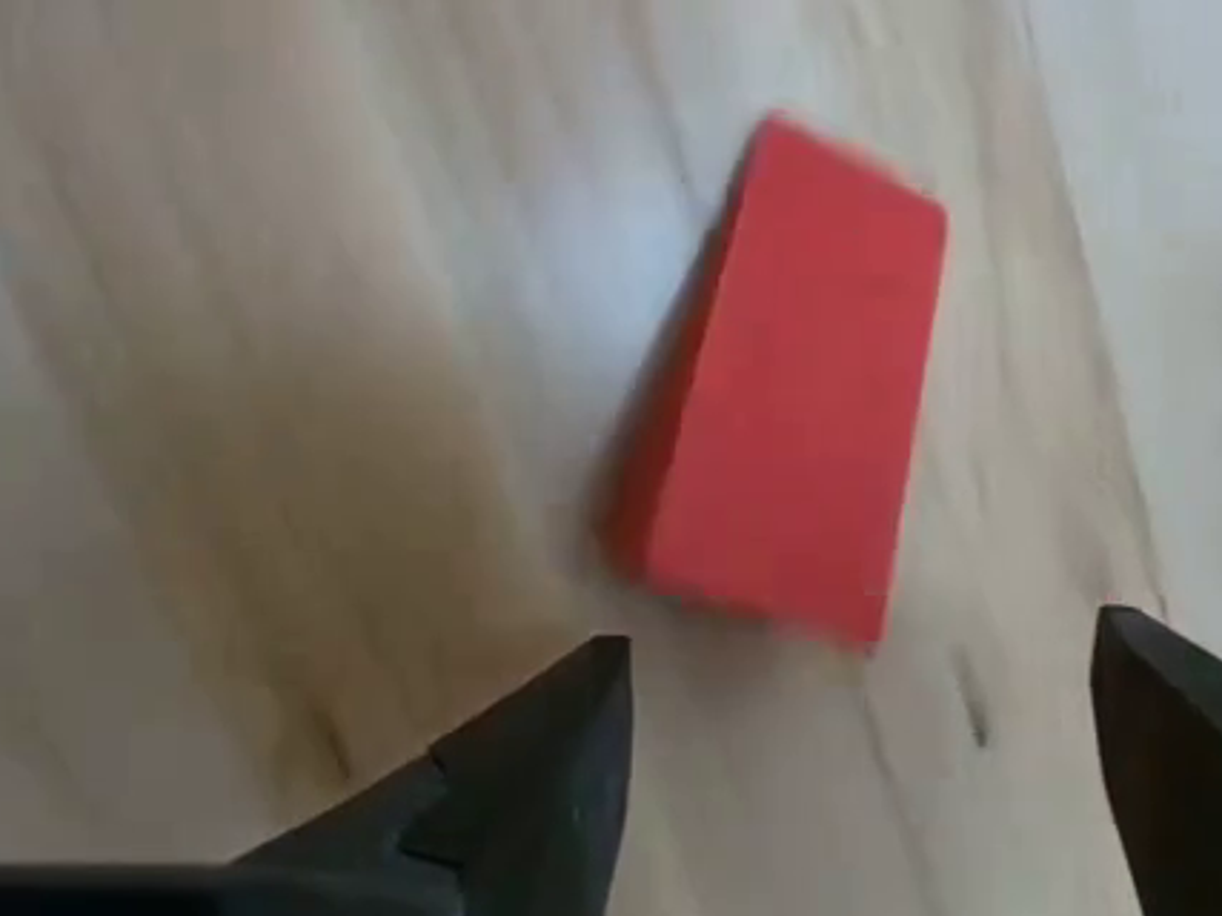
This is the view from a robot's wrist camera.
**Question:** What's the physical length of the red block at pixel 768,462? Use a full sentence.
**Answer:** The estimate for the length of the red block at pixel 768,462 is 6.2 cm.

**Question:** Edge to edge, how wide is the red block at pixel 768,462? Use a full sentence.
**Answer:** The true width of the red block at pixel 768,462 is 3.4 cm.

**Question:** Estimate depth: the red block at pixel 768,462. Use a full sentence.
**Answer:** From the viewpoint of this photo, the red block at pixel 768,462 is 12.0 cm away.

